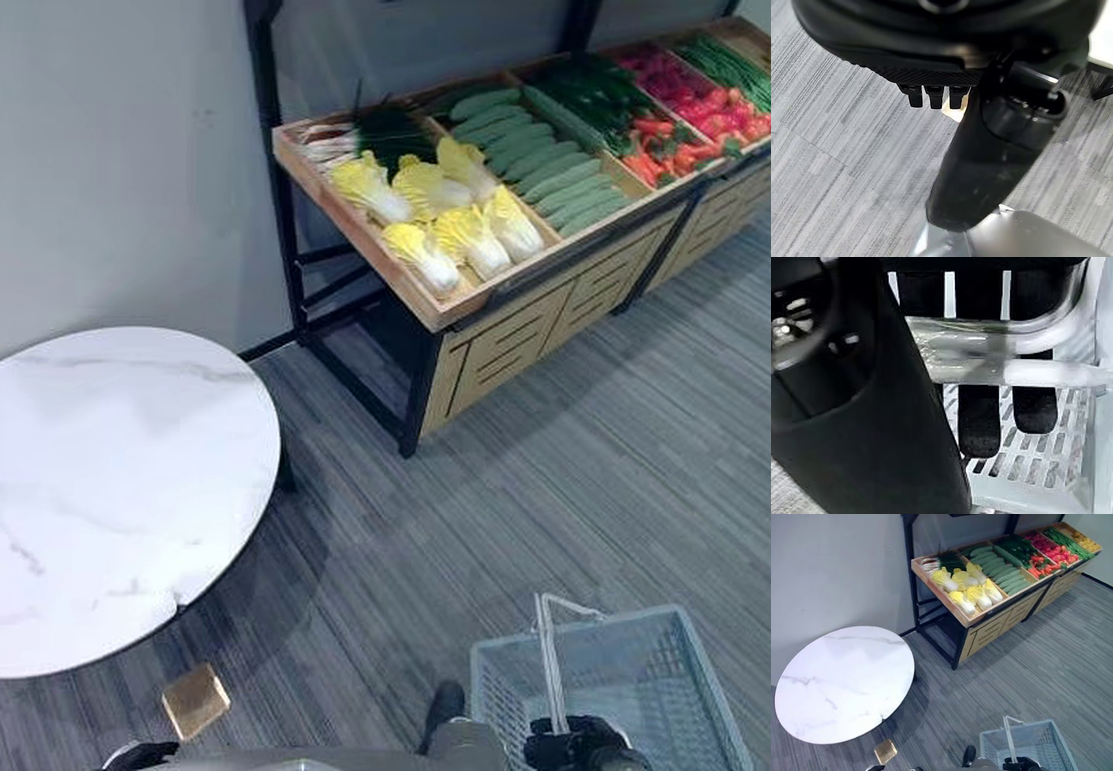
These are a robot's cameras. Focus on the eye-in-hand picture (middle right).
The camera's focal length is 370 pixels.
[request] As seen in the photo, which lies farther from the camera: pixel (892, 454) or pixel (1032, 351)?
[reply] Pixel (1032, 351)
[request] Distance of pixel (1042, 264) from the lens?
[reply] 8.4 centimeters
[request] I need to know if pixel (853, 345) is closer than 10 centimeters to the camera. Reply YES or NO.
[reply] YES
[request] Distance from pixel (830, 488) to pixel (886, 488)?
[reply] 0.9 centimeters
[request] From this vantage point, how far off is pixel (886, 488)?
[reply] 6.4 centimeters
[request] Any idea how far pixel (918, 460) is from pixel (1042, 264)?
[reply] 5.2 centimeters
